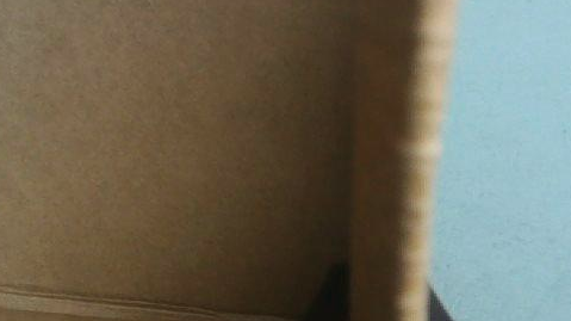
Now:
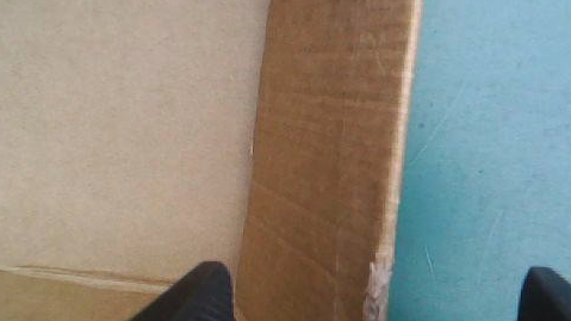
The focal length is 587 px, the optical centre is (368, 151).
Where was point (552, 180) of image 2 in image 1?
[495, 280]
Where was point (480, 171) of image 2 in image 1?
[448, 265]
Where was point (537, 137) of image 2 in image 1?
[488, 248]
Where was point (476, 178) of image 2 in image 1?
[444, 270]
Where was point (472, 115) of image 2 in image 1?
[446, 224]
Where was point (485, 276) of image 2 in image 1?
out of view
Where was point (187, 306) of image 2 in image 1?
on the gripper
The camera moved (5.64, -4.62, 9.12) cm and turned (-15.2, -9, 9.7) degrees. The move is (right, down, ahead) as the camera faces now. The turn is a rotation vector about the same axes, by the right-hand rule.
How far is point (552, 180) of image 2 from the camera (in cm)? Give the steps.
Match in image 1: (495, 280)
Lens distortion: small
With the camera's turn undone = (495, 280) rotated by (15.2, 9, -9.7) degrees = (600, 93)
Disparity in y = 93 - 180 = -87 px
Pixels from centre = 93 - 151 = -58 px
Depth = (focal length · move down - pixels from centre · move ahead) / disparity = (587 · (-4.62) - (-58) · 9.12) / (-87) = (-2711.94 - (-528.96)) / (-87) = -2182.98 / (-87) = 25.1 cm
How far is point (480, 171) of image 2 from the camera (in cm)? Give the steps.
Match in image 1: (448, 265)
Lens distortion: small
With the camera's turn undone = (448, 265) rotated by (15.2, 9, -9.7) degrees = (549, 86)
Disparity in y = 86 - 171 = -85 px
Pixels from centre = 86 - 151 = -65 px
Depth = (focal length · move down - pixels from centre · move ahead) / disparity = (587 · (-4.62) - (-65) · 9.12) / (-85) = (-2711.94 - (-592.8)) / (-85) = -2119.14 / (-85) = 24.9 cm
